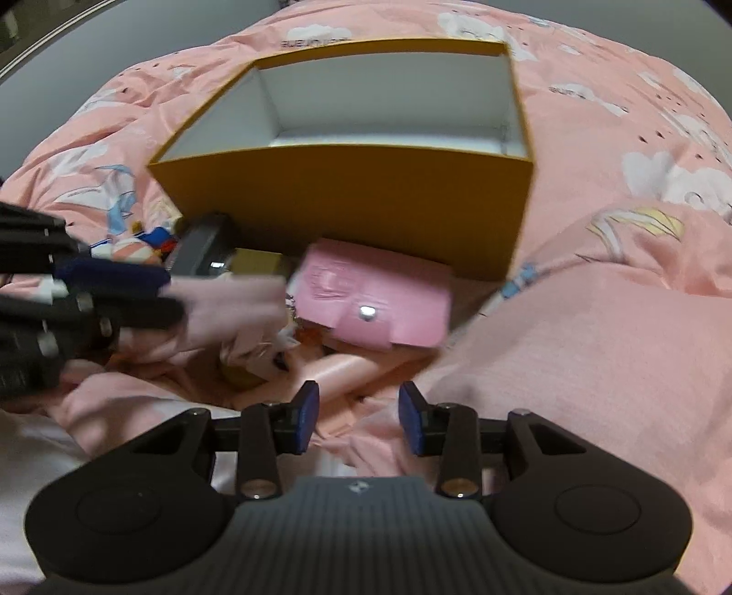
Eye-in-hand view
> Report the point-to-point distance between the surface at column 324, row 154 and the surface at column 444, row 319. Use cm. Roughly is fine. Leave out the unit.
13
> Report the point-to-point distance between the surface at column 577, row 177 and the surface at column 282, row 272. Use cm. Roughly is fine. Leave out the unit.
27
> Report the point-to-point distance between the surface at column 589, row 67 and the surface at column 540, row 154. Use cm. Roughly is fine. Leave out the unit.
57
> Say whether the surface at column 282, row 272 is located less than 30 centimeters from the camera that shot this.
Yes.
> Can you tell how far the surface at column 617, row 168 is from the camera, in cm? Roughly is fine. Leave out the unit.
24
